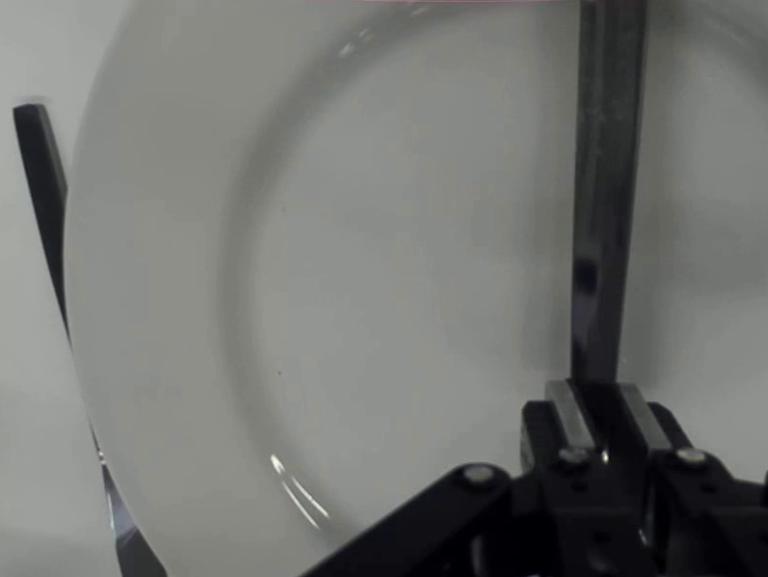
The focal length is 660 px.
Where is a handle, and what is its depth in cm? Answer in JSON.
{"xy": [605, 194], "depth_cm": 16.0}
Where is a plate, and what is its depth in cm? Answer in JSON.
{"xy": [416, 242], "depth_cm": 18.4}
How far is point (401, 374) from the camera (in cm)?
19.3
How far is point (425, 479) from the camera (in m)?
0.198
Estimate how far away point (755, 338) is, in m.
0.171
